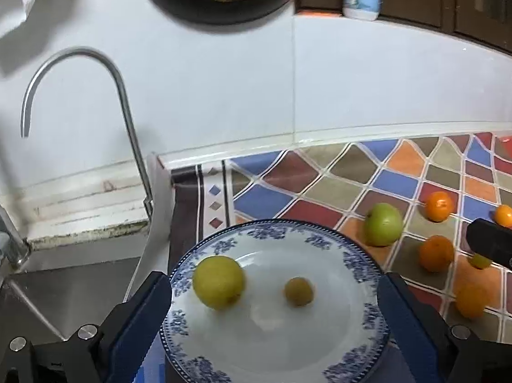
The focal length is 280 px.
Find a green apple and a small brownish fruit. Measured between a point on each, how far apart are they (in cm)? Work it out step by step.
Green apple: at (383, 225), depth ≈ 28.9 cm
Small brownish fruit: at (299, 291), depth ≈ 24.3 cm
Gap across the image ≈ 11.1 cm
Depth gap = 28.9 − 24.3 = 4.6 cm
Straight-line distance = √(gap across the image² + depth gap²) = √(11.1² + 4.6²) = 12.0 cm
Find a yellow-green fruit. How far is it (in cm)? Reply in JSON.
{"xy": [218, 282], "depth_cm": 22.7}
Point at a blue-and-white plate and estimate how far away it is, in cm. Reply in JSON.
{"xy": [351, 372], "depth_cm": 18.2}
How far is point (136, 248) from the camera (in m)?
0.35
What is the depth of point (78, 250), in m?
0.34
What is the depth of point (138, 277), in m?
0.25
